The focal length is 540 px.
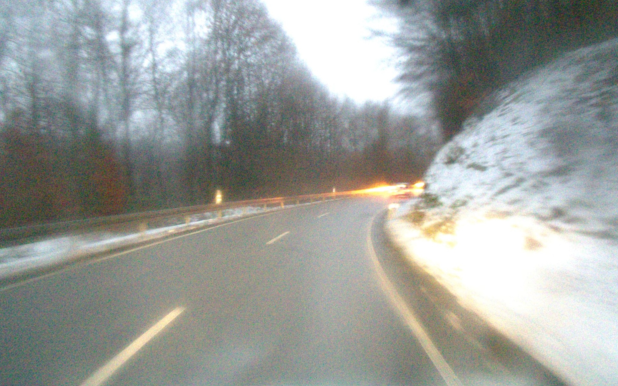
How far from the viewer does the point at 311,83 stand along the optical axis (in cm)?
3985

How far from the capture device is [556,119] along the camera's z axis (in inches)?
480

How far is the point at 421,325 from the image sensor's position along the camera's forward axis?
626cm

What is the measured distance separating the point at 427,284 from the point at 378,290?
36.3 inches

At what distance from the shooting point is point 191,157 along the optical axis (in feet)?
109

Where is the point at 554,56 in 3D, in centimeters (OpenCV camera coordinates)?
(734, -389, 1593)

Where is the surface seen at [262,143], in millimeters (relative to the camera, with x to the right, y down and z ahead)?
(-3997, -4082, 45981)

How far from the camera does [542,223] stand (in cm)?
1002

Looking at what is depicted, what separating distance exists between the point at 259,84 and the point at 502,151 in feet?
92.4

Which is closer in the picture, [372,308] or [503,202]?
[372,308]

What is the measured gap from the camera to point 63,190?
1889cm

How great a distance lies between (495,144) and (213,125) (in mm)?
26981

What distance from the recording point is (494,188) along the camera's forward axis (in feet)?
37.3

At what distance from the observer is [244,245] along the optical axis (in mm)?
14024

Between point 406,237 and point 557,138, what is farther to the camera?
point 406,237

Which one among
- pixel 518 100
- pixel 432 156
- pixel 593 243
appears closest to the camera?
pixel 593 243

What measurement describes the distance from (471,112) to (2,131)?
15.0 m

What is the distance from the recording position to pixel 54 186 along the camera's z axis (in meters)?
18.9

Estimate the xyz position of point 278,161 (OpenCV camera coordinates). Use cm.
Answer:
(-275, -278, 4917)

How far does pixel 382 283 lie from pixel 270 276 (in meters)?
1.99

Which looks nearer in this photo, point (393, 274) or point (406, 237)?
point (393, 274)

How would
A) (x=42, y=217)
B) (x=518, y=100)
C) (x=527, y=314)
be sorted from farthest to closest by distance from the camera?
1. (x=42, y=217)
2. (x=518, y=100)
3. (x=527, y=314)

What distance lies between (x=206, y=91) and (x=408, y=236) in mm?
20058
